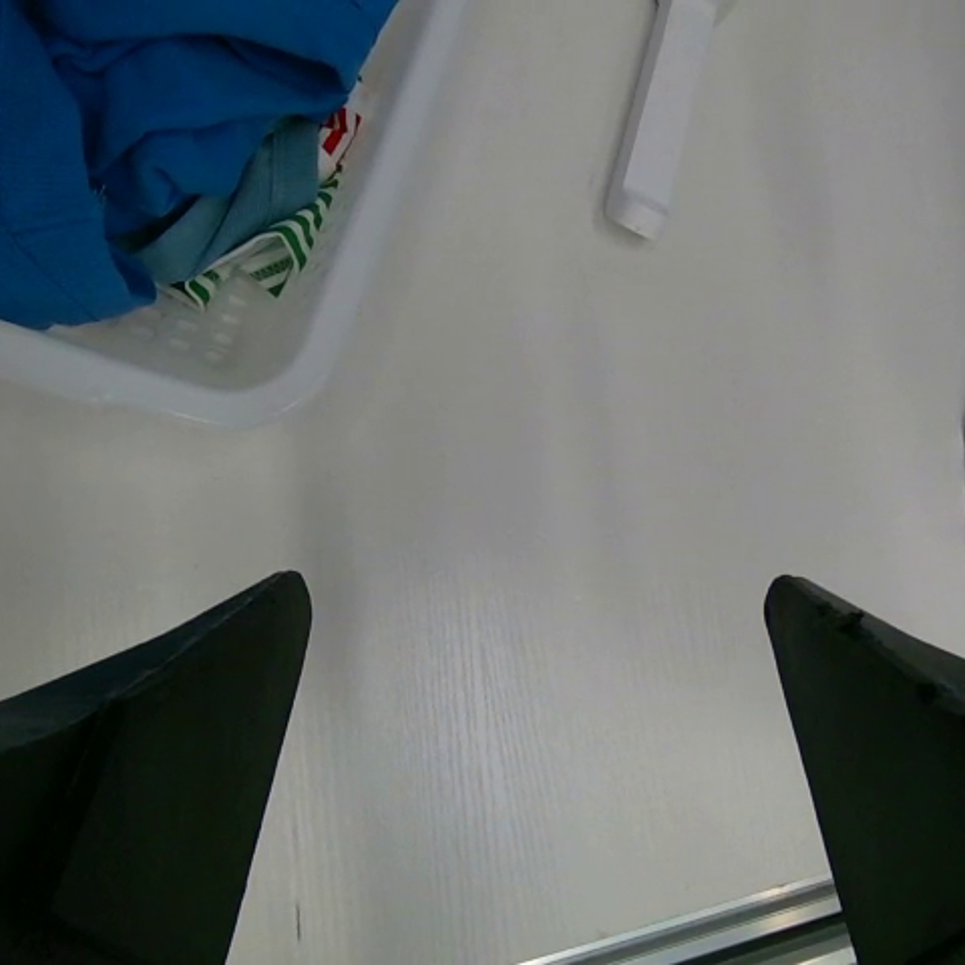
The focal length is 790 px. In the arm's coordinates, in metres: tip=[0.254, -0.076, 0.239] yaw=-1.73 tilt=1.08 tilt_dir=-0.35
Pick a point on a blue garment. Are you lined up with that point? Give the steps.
Blue garment: at (280, 179)
Going straight down, the gripper lands at: (386, 613)
Error right in the picture ~ -0.059 m
Error up in the picture ~ 0.169 m
Picture right, in the arm's axes = (cos(yaw), sin(yaw)) = (cos(-1.73), sin(-1.73)) = (-0.159, -0.987)
Picture up, in the arm's axes = (-sin(yaw), cos(yaw)) = (0.987, -0.159)
Move = error right * picture right + error up * picture up = -0.059 * (-0.159, -0.987) + 0.169 * (0.987, -0.159) = (0.176, 0.031) m
New position = tip + move = (0.254, -0.076) + (0.176, 0.031) = (0.430, -0.045) m
Length of the move = sqrt(0.176**2 + 0.031**2) = 0.179 m
Lined up (within 0.02 m)? 0.179 >= 0.02, so no
